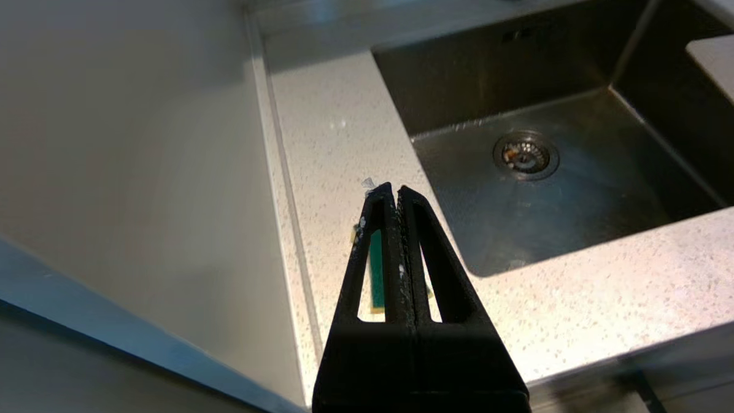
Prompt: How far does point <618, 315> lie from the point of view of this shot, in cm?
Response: 35.9

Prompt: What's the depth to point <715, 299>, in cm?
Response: 36.0

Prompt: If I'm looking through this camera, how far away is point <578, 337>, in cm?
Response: 35.1

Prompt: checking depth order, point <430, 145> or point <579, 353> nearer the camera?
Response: point <579, 353>

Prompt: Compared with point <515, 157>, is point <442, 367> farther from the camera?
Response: no

